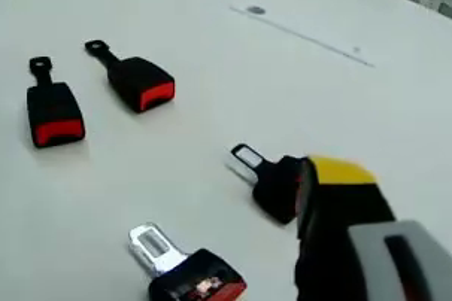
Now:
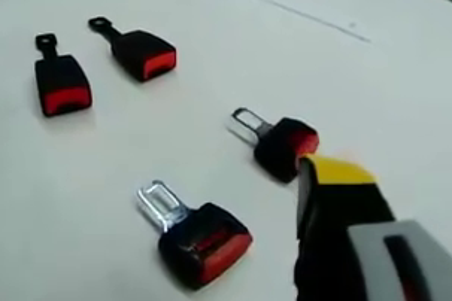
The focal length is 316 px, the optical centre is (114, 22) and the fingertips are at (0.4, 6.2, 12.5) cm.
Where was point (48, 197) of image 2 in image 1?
[38, 234]
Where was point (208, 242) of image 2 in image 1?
[200, 289]
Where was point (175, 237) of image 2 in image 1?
[166, 283]
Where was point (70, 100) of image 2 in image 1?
[63, 132]
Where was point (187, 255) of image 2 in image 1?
out of view
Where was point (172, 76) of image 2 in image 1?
[169, 108]
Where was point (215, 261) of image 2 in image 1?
out of view
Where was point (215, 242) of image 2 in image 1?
[207, 289]
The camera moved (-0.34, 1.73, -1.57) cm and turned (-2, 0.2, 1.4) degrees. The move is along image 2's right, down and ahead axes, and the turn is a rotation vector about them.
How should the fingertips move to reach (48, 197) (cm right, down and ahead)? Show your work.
Match in image 1: (38, 234)
Lens distortion: too large to triangulate
Depth by eye ≈ 21.0 cm
Right of the camera ≈ -5.0 cm
Down from the camera ≈ 13.3 cm
From the fingertips = (right, down, depth) - fingertips = (-5.0, 13.3, 21.0) - (0.4, 6.2, 12.5) = (-5.4, 7.1, 8.5) cm
If I closed now, would that point be between the fingertips? no
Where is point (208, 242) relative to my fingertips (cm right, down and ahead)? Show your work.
Match in image 1: (200, 289)
Lens distortion: too large to triangulate
Depth by eye ≈ 15.0 cm
Right of the camera ≈ 5.6 cm
Down from the camera ≈ 13.2 cm
From the fingertips = (right, down, depth) - fingertips = (5.6, 13.2, 15.0) - (0.4, 6.2, 12.5) = (5.2, 7.0, 2.5) cm
If I closed now, would that point be between the fingertips? no
